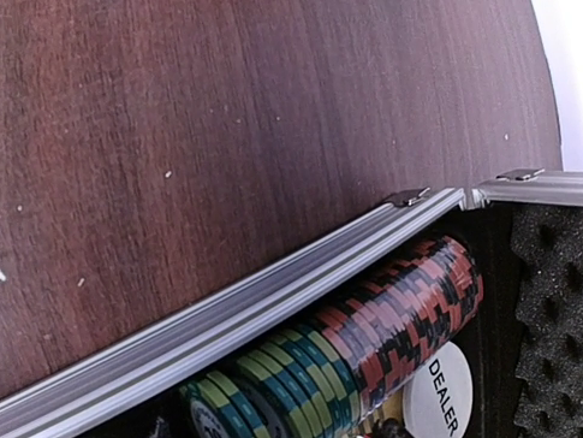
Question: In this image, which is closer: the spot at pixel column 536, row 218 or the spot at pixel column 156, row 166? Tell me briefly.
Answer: Should be the spot at pixel column 156, row 166.

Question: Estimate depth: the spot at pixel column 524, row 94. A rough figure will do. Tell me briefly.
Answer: Approximately 27 cm.

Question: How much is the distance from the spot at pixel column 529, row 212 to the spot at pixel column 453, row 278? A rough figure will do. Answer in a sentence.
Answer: My estimate is 4 cm.

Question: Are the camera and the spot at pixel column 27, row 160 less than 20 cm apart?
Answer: yes

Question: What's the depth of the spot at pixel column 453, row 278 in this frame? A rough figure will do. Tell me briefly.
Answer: 13 cm or so.

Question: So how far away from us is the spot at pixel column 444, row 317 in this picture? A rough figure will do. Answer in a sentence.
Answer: I'd estimate 12 cm.

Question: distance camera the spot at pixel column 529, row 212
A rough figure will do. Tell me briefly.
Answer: Somewhere near 14 cm.

